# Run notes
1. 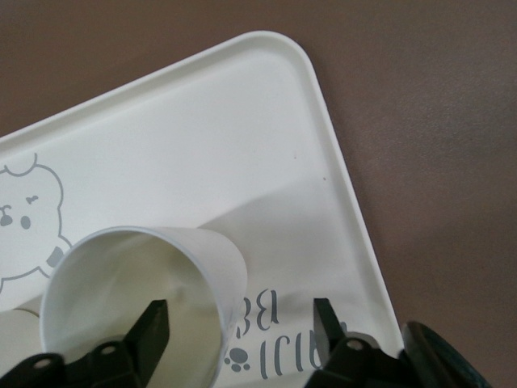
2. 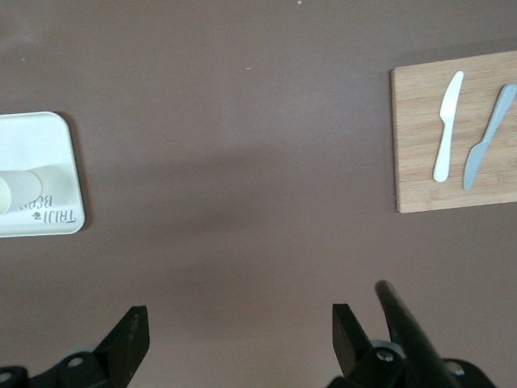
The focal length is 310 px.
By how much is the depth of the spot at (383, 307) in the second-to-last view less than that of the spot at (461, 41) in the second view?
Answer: 30.8 centimeters
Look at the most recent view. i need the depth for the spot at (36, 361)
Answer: about 64.6 centimeters
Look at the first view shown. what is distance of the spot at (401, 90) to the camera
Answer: about 18.0 centimeters
